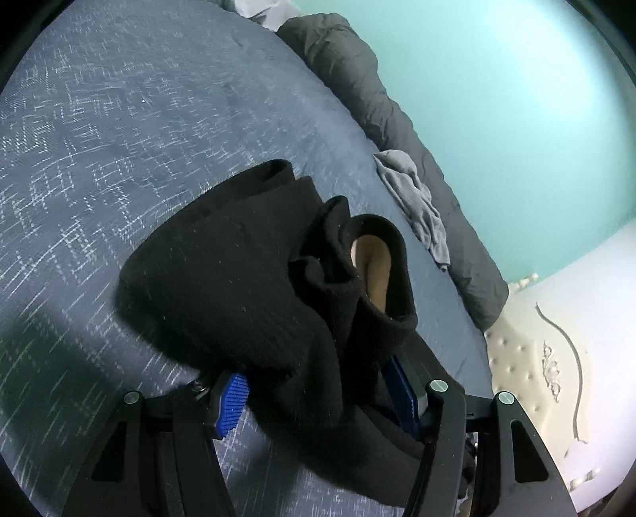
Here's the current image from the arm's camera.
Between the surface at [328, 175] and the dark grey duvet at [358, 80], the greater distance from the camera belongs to the dark grey duvet at [358, 80].
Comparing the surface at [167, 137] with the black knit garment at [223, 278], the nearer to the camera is the black knit garment at [223, 278].
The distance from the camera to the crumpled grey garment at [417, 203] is 67 cm.
